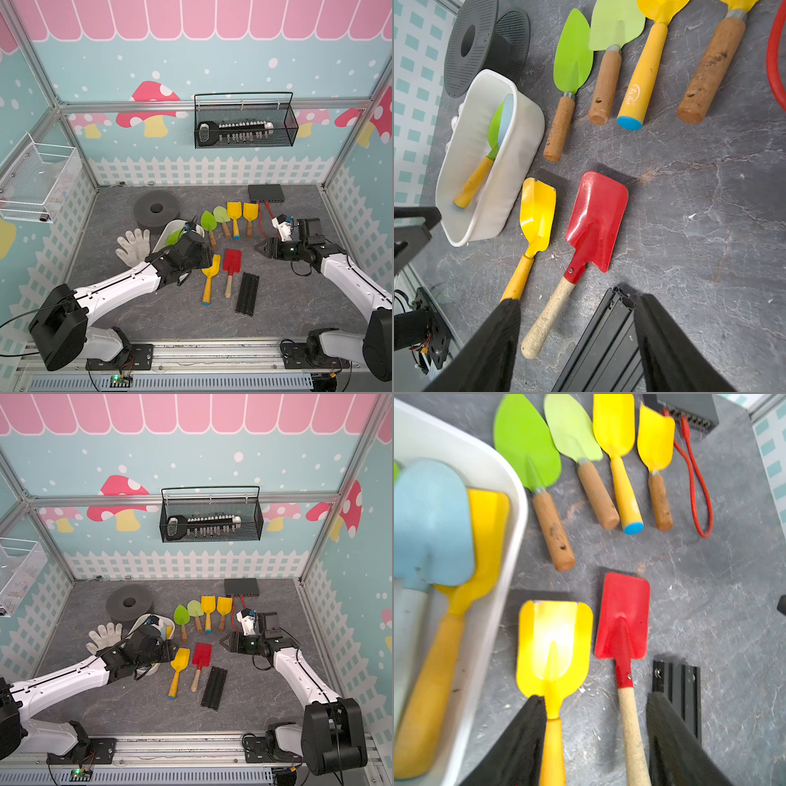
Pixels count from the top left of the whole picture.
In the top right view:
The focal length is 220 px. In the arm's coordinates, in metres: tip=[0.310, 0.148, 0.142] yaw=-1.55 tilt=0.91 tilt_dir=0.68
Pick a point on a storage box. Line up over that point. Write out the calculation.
Storage box: pixel (521, 146)
Going straight down, the gripper lands at: (578, 315)
Error right in the picture ≈ -0.174 m
Error up in the picture ≈ 0.148 m
Picture right, in the arm's axes = (cos(yaw), sin(yaw)) = (cos(-1.55), sin(-1.55)) = (0.021, -1.000)
Picture up, in the arm's axes = (-sin(yaw), cos(yaw)) = (1.000, 0.021)
Move = error right × picture right + error up × picture up = -0.174 × (0.021, -1.000) + 0.148 × (1.000, 0.021) = (0.144, 0.177) m
New position = tip + move = (0.310, 0.148) + (0.144, 0.177) = (0.454, 0.325) m
Length of the move = √(0.144² + 0.177²) = 0.228 m
Lined up to begin with (within 0.02 m)? 0.228 ≥ 0.02, so no
